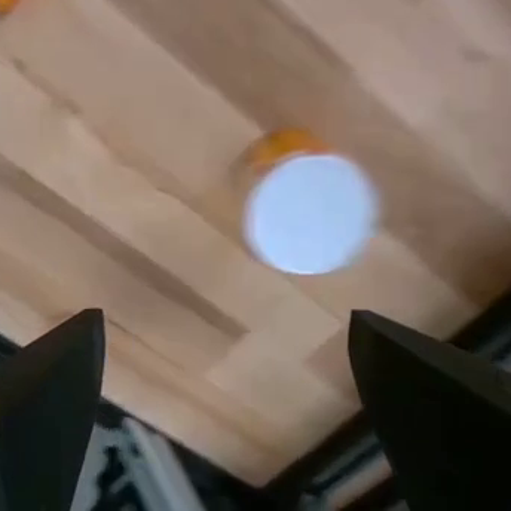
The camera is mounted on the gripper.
The width across the white cap at x=314, y=199 works out to 47 mm.
The camera sees the white cap at x=314, y=199 at a depth of 170 mm.
